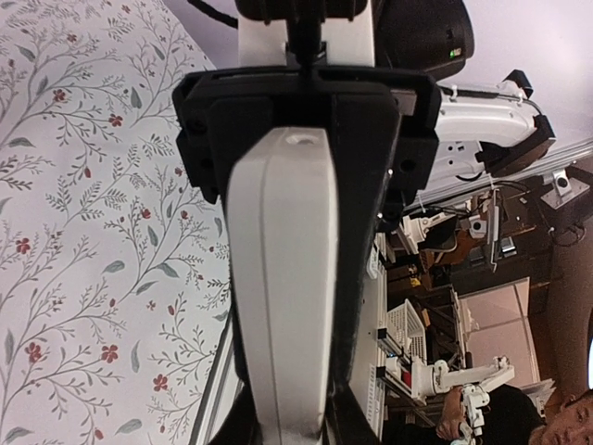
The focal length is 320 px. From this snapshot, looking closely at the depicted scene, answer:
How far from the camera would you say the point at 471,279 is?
357.9 centimetres

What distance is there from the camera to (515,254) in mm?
3772

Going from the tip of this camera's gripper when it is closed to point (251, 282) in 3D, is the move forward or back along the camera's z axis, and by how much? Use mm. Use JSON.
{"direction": "back", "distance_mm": 43}

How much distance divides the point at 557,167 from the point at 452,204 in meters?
0.297

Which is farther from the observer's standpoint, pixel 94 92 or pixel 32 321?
pixel 94 92

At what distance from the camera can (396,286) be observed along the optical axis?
2891 mm

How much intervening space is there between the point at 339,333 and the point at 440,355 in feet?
11.823

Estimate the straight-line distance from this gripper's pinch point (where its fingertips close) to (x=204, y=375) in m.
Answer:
0.279

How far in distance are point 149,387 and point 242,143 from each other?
11.30 inches

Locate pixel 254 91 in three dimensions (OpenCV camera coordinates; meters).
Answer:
(-0.012, -0.038, 0.090)

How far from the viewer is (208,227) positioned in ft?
1.320

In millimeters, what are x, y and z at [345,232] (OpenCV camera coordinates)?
(12, 3, 75)

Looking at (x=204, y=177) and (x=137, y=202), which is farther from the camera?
(x=137, y=202)

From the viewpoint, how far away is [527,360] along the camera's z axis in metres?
2.653

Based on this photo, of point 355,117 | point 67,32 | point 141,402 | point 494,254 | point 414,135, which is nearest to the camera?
point 355,117

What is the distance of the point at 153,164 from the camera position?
35.0cm

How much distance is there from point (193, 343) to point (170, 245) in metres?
0.114

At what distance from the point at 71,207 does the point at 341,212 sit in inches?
11.03

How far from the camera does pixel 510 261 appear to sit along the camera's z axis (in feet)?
12.339

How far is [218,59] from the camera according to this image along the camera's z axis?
53.1 centimetres

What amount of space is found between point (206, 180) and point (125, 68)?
37.0cm

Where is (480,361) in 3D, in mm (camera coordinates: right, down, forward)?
(2092, 1606, 2882)

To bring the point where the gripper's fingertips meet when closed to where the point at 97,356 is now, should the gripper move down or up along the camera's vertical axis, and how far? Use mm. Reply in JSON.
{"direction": "down", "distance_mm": 71}

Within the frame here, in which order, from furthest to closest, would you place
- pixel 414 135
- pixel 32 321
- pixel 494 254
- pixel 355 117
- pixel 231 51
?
pixel 494 254
pixel 231 51
pixel 32 321
pixel 414 135
pixel 355 117

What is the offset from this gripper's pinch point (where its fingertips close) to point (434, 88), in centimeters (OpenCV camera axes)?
(5.0, -9.9, 0.8)

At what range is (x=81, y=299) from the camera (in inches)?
9.16
